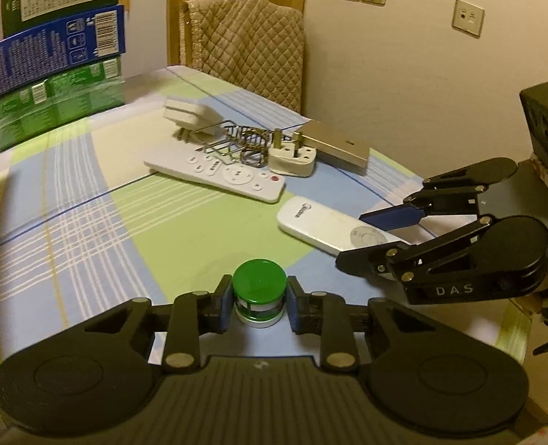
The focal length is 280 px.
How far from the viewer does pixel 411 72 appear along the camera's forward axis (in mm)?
638

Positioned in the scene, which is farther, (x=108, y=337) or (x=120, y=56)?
(x=120, y=56)

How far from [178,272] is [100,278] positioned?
0.205ft

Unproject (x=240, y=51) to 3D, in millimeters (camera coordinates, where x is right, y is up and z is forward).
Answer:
(-88, 467, 646)

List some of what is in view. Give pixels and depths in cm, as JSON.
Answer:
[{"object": "green-capped jar", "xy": [259, 293], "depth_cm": 13.6}, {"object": "table", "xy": [83, 216], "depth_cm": 21.5}]

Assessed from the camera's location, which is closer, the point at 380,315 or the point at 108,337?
the point at 108,337

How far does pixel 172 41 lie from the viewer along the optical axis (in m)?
0.56

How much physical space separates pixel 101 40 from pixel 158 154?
0.27 meters

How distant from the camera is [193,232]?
0.715 ft

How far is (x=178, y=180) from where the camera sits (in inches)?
10.44

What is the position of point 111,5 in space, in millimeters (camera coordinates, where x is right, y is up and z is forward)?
(-254, 344, 274)

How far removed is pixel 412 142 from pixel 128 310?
0.86 m

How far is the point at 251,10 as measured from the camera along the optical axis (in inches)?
23.54

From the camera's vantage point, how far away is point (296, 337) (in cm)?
16.2

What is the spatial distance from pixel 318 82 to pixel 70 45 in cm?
81.1

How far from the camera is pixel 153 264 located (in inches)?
7.49

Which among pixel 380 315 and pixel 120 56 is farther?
pixel 120 56

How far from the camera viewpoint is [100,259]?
0.18 meters
